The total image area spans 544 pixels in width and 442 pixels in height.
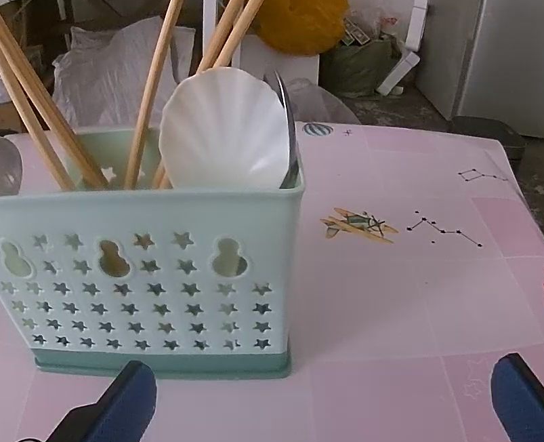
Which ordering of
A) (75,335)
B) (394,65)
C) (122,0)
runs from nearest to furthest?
1. (75,335)
2. (122,0)
3. (394,65)

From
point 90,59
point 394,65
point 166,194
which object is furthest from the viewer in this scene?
point 394,65

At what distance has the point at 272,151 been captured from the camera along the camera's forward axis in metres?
0.196

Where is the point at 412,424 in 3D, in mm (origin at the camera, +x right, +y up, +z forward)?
(86, -127, 228)

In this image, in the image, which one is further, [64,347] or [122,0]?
[122,0]

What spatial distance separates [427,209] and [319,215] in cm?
11.5

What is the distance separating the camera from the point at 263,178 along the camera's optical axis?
0.664 feet

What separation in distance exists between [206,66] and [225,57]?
0.011 m

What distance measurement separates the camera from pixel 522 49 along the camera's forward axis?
1434 mm

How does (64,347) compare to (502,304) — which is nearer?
(64,347)

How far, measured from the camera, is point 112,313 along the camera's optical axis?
218 millimetres

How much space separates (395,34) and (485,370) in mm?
1992

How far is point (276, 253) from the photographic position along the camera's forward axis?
0.196 m

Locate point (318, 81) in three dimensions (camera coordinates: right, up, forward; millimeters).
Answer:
(188, 602, 1724)

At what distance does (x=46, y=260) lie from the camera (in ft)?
0.629

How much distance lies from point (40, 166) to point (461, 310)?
1.621 ft

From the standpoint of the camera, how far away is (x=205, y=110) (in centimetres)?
19.0

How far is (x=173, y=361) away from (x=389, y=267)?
194 mm

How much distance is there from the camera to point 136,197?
0.172 metres

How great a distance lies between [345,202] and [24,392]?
1.102 ft

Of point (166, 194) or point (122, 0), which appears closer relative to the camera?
point (166, 194)

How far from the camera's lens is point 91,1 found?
1621 millimetres

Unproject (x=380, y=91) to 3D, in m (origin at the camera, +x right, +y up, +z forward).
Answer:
(0.528, 0.653, 1.972)
